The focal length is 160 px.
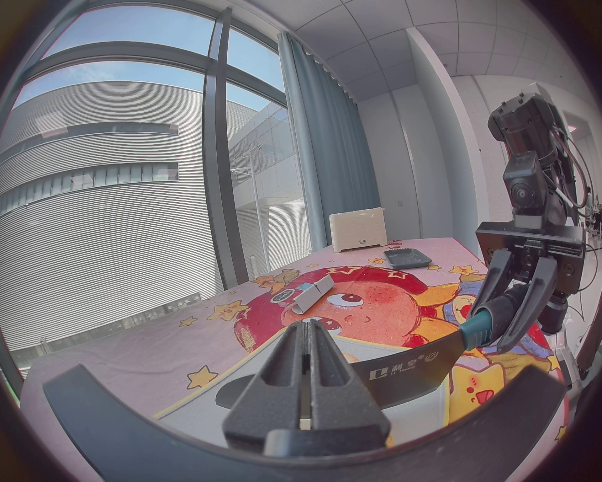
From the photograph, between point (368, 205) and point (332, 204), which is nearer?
point (332, 204)

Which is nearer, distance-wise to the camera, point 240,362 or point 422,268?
point 240,362

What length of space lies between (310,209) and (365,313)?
89.3cm

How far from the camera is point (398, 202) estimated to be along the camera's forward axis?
2293 mm

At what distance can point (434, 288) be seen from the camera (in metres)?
0.234

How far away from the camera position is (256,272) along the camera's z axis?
0.908m

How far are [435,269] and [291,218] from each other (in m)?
0.979

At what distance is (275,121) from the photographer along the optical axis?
1081 mm

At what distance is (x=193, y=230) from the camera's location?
0.687 meters

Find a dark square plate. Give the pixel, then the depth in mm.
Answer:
(408,258), 420 mm

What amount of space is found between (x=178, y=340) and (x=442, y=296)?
1.400ft

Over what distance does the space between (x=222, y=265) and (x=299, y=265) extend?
43.4cm

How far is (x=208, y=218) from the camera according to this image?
746mm

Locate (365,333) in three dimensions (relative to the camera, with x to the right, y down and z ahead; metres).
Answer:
(0.082, 0.116, 0.179)

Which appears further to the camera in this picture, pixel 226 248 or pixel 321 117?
pixel 321 117

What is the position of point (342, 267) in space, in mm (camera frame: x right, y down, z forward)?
(124, 76, 465)

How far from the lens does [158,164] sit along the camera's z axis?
21.52 inches

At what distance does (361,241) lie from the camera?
644mm
